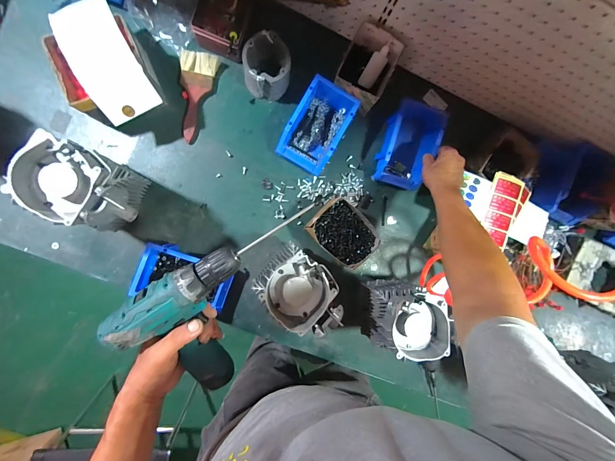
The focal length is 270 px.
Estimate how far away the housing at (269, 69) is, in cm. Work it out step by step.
Opposite edges: (269, 30), (269, 101)
Real size parallel to the image plane ≈ 16.0 cm
Apparent size = 101 - 30 = 71 px
Depth = focal length · real size / apparent size = 270 · 16.0 / 71 = 60.8 cm
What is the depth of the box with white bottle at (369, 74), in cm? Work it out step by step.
Opposite edges: (399, 39), (361, 114)
Real size parallel to the image plane ≈ 19.0 cm
Apparent size = √((399 - 361)² + (114 - 39)²) = 84 px
Depth = focal length · real size / apparent size = 270 · 19.0 / 84 = 61.1 cm
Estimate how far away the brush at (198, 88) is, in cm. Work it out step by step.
Opposite edges: (192, 50), (192, 144)
Real size parallel to the image plane ≈ 21.1 cm
Apparent size = 144 - 50 = 94 px
Depth = focal length · real size / apparent size = 270 · 21.1 / 94 = 60.6 cm
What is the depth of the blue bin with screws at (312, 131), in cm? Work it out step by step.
Opposite edges: (339, 87), (295, 164)
Real size parallel to the image plane ≈ 20.3 cm
Apparent size = √((339 - 295)² + (164 - 87)²) = 89 px
Depth = focal length · real size / apparent size = 270 · 20.3 / 89 = 61.6 cm
